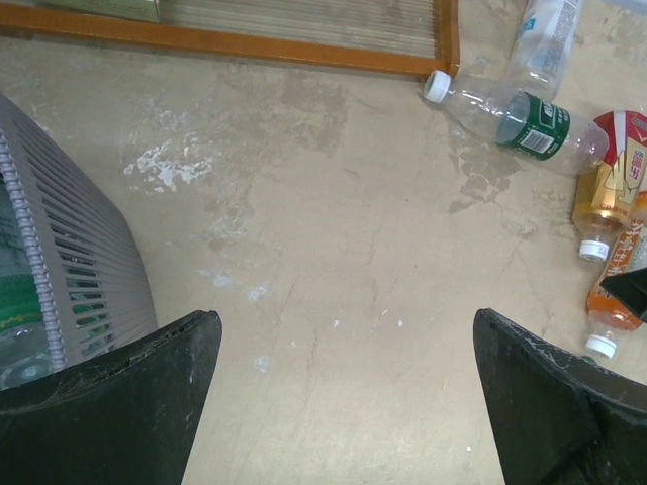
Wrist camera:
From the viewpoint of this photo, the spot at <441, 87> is forty-six centimetres away.
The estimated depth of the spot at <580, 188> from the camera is fifty-one centimetres.
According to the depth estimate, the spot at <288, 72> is forty-seven centimetres from the camera.
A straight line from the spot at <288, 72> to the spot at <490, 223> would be twenty-nine centimetres long.
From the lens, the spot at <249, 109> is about forty-six centimetres away.
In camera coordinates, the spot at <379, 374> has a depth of forty-six centimetres.
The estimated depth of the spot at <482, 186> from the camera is fifty-one centimetres.
